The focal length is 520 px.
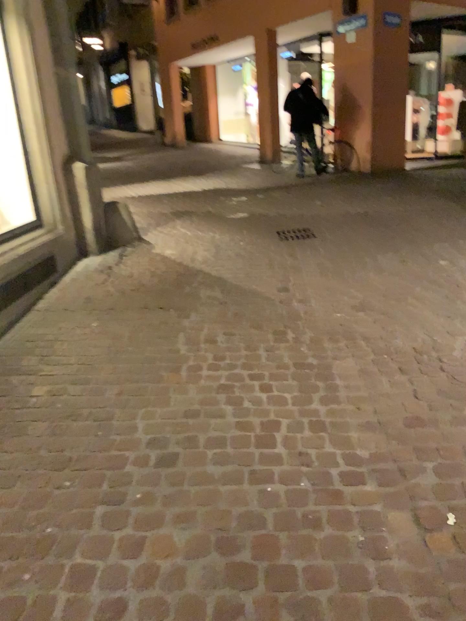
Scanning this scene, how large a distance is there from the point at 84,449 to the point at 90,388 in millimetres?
491

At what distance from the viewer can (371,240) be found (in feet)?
15.7

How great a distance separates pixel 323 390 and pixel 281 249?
240cm

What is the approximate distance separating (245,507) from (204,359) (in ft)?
3.63

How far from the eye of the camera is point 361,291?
3.60 metres

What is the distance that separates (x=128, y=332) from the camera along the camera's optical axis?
317cm

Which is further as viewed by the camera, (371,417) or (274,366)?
(274,366)

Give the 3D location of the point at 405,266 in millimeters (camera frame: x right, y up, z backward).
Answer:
(1352, 287, -4020)

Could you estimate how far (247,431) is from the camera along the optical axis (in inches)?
85.4

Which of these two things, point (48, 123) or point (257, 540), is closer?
point (257, 540)

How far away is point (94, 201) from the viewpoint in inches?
193

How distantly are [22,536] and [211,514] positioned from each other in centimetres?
63

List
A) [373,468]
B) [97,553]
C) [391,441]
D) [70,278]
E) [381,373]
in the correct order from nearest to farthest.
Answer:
[97,553] < [373,468] < [391,441] < [381,373] < [70,278]

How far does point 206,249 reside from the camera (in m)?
4.80

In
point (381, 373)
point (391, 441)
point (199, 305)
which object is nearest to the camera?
point (391, 441)

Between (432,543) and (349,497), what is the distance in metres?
0.30

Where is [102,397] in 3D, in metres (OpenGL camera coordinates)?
(-0.62, -0.45, -2.46)

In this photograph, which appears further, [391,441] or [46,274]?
[46,274]

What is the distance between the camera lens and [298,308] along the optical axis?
11.1ft

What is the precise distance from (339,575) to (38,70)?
421 centimetres

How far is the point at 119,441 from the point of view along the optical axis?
214cm

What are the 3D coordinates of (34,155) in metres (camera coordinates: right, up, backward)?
(-1.62, 1.22, -4.22)

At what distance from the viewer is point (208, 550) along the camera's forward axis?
1611 millimetres
